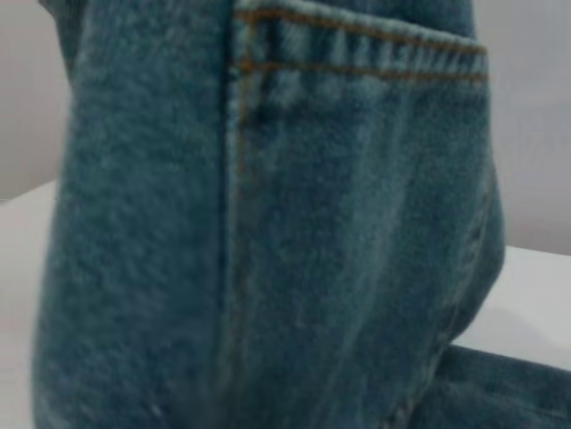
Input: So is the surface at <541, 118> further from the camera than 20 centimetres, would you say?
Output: Yes
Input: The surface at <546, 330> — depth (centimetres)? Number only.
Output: 28.9
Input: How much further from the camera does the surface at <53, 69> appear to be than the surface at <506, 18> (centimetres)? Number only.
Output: 29.9
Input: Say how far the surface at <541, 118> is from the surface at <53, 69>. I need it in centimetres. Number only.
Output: 51.0
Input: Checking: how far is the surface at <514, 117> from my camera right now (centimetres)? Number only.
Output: 33.4
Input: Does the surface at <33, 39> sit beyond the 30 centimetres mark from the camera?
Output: Yes
